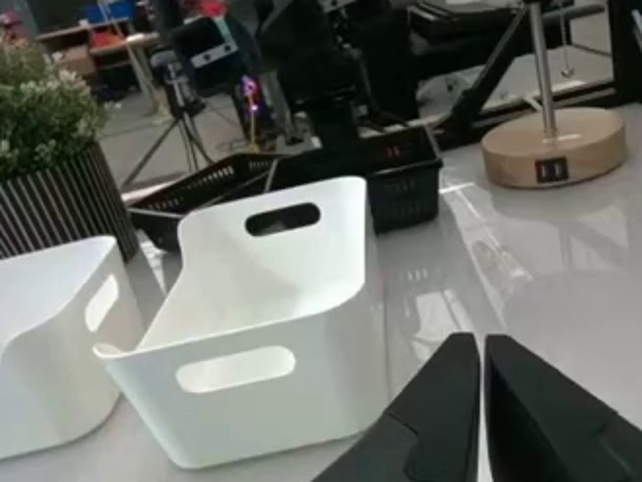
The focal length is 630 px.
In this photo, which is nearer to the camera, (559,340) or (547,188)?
(559,340)

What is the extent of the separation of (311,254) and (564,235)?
18.6 centimetres

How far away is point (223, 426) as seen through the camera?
1.061 ft

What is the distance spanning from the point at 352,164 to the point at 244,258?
0.162 m

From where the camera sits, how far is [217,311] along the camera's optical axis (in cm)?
45.1

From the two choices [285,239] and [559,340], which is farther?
[285,239]

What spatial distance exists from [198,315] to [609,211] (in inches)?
12.05

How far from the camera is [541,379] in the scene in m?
0.080

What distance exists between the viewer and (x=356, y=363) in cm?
31.8

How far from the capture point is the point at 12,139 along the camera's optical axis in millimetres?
595

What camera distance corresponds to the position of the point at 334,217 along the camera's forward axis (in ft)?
1.534

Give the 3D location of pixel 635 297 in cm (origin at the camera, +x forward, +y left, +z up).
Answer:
(35.9, -19.0, -3.4)

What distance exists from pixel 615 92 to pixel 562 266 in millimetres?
374

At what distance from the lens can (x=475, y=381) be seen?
8.2 cm

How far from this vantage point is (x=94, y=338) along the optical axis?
41.7cm

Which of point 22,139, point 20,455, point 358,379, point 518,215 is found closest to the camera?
point 358,379

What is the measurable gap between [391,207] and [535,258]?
0.449 ft

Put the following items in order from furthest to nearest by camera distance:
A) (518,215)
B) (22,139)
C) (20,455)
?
(22,139)
(518,215)
(20,455)

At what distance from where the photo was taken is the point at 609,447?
0.061 metres

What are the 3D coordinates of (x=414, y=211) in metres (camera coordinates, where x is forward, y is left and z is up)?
(0.522, -0.079, 0.024)

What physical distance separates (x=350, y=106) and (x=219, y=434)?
12.96 inches

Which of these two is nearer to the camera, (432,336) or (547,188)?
(432,336)

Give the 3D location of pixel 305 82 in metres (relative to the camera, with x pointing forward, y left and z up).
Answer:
(0.534, 0.011, 0.131)
